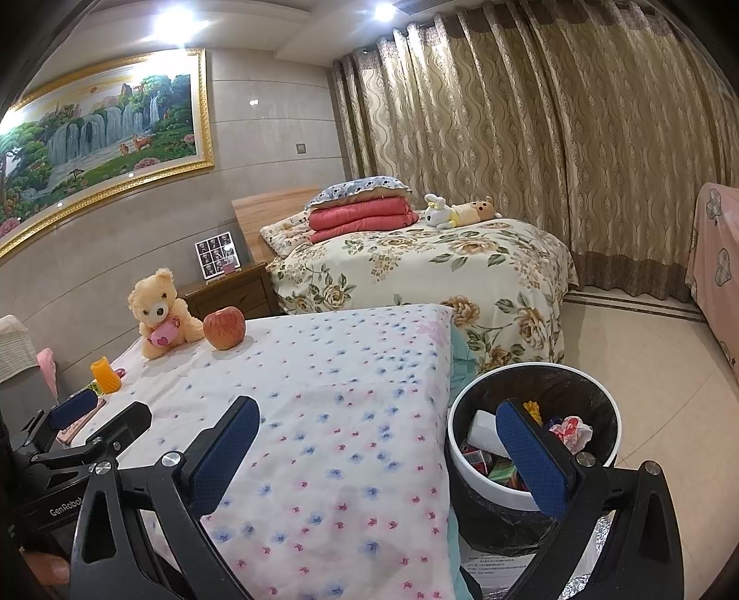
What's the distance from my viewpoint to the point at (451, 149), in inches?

70.1 in

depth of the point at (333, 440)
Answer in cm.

26.8 cm

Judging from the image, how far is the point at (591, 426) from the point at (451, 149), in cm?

207.2 cm

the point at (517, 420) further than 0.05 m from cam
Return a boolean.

true

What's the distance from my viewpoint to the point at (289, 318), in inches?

24.1 in

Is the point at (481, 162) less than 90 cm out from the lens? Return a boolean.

false

